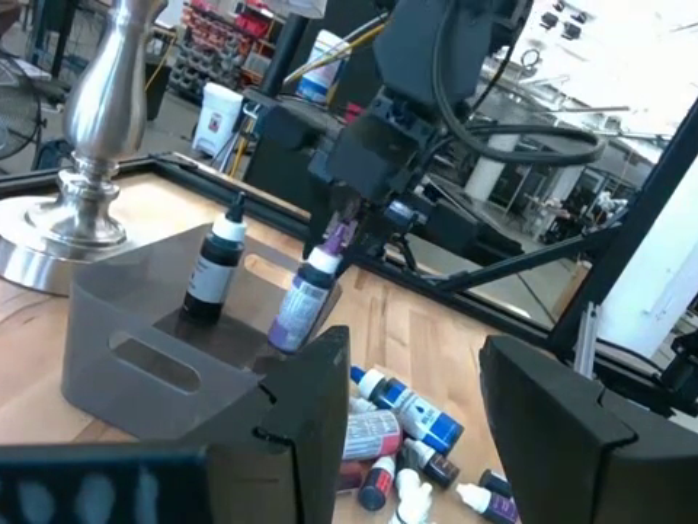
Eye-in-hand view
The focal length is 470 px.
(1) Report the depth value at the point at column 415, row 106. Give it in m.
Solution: 0.29 metres
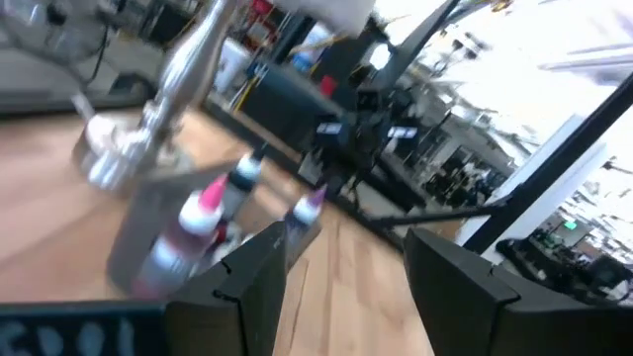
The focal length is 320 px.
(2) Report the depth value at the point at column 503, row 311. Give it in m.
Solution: 0.06 metres
